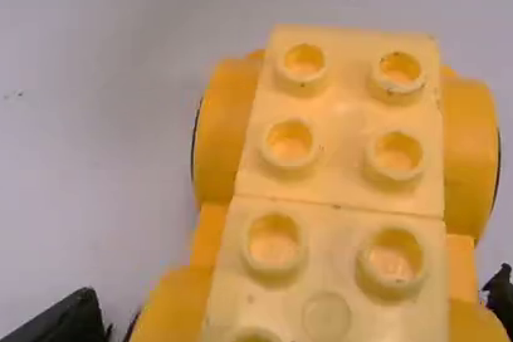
> Quick one: lateral offset from the jaws to the yellow block located at [323, 336]?
Right by 4 millimeters
